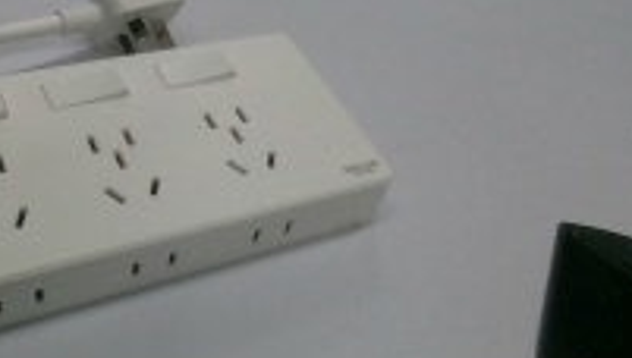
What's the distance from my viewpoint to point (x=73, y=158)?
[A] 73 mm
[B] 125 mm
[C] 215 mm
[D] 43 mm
[C] 215 mm
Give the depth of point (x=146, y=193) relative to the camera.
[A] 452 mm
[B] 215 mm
[B] 215 mm
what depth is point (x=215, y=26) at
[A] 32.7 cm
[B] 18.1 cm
[A] 32.7 cm
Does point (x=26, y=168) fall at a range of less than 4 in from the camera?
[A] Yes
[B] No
[B] No
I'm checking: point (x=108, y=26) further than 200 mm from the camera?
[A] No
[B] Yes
[B] Yes
